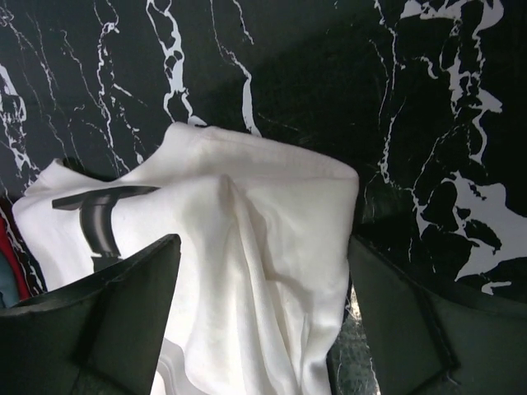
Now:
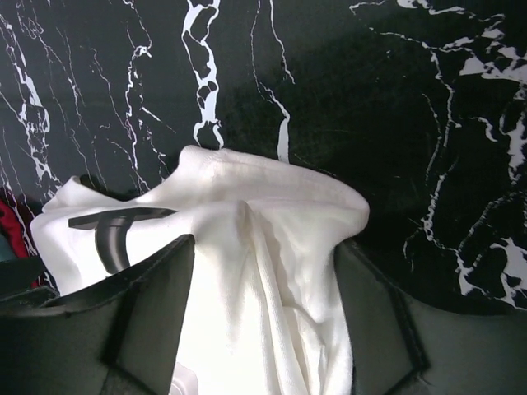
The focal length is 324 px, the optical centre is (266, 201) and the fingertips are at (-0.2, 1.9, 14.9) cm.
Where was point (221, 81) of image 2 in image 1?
[186, 50]
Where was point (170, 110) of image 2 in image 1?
[140, 84]
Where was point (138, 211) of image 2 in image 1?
[123, 190]
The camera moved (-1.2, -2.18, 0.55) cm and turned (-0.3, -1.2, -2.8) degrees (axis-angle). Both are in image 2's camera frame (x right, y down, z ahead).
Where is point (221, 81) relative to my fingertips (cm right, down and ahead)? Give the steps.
Same point in image 1: (186, 50)
Lens distortion: small
Corrected for the turn = (186, 50) rotated by (0.3, 1.2, 2.8) degrees = (200, 45)
Disparity in y = 45 - 81 = -36 px
Pixels from centre = 45 - 201 = -156 px
Depth = (focal length * move down - pixels from centre * move ahead) / disparity = (324 * (-2.18) - (-156) * 0.55) / (-36) = (-706.32 - (-85.8)) / (-36) = -620.52 / (-36) = 17.2 cm
Right of the camera = (x - centre x) * depth / focal length = (221 - 266) * 17.2 / 324 = -2.4 cm
Down from the camera = (y - centre y) * depth / focal length = (81 - 201) * 17.2 / 324 = -6.4 cm
Offset = (right, down, depth) - fingertips = (-2.4, -6.4, 17.2) - (-0.2, 1.9, 14.9) = (-2.2, -8.3, 2.3) cm
If I closed now, would that point be between the fingertips? no
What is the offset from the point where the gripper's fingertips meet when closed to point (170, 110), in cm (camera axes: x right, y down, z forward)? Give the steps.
Same point in image 1: (140, 84)
Lens distortion: small
Corrected for the turn = (140, 84) rotated by (0.3, 1.2, 2.8) degrees = (153, 77)
Disparity in y = 77 - 110 = -33 px
Pixels from centre = 77 - 201 = -124 px
Depth = (focal length * move down - pixels from centre * move ahead) / disparity = (324 * (-2.18) - (-124) * 0.55) / (-33) = (-706.32 - (-68.2)) / (-33) = -638.12 / (-33) = 19.3 cm
Right of the camera = (x - centre x) * depth / focal length = (170 - 266) * 19.3 / 324 = -5.7 cm
Down from the camera = (y - centre y) * depth / focal length = (110 - 201) * 19.3 / 324 = -5.4 cm
Offset = (right, down, depth) - fingertips = (-5.7, -5.4, 19.3) - (-0.2, 1.9, 14.9) = (-5.5, -7.3, 4.4) cm
If I closed now, would that point be between the fingertips? no
